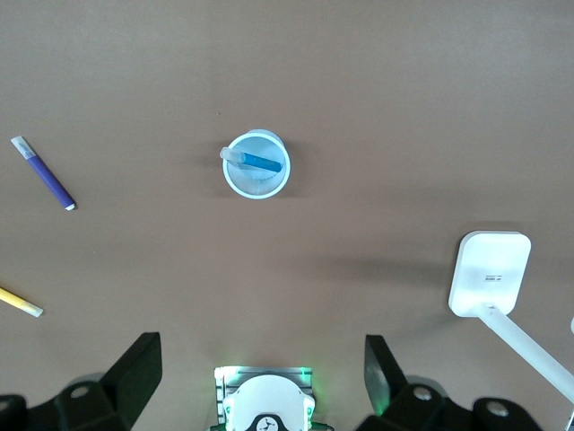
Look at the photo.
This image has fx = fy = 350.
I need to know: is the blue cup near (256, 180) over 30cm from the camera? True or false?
true
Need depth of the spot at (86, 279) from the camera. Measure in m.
0.626m
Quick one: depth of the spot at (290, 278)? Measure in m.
0.631m
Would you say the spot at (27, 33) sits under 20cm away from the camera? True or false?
false
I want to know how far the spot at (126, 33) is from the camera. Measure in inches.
19.6in
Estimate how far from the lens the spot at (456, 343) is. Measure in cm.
68.4cm
